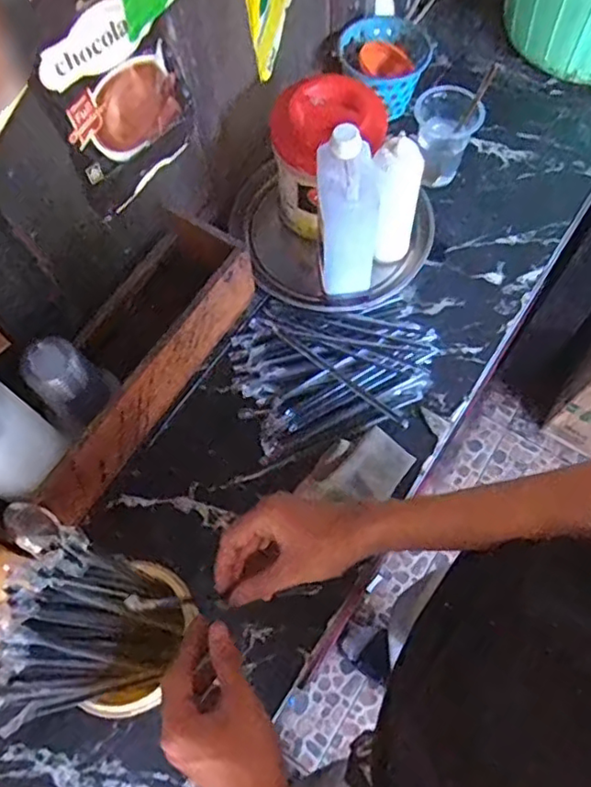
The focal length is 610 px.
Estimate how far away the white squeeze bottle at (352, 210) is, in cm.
74.2
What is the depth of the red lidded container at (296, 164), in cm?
80.6
